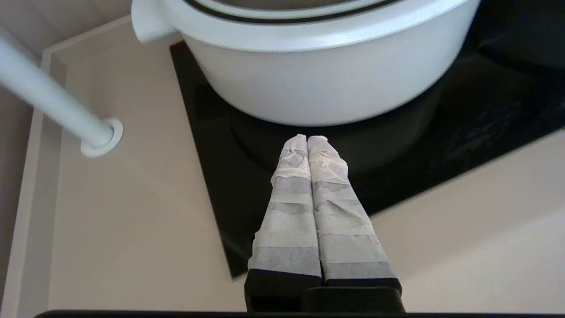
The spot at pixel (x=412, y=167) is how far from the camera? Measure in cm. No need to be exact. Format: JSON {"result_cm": 27}
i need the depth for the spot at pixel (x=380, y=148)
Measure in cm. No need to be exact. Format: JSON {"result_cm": 28}
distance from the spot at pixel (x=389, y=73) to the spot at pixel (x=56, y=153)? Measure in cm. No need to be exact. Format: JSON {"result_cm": 39}
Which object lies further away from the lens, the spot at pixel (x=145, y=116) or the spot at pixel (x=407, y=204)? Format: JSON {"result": "spot at pixel (x=145, y=116)"}
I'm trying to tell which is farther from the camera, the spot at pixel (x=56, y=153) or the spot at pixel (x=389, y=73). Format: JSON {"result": "spot at pixel (x=56, y=153)"}
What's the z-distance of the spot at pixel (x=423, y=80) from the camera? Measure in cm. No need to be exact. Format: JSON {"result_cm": 27}
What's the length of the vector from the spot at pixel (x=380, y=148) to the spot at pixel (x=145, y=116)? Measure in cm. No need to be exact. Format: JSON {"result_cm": 29}
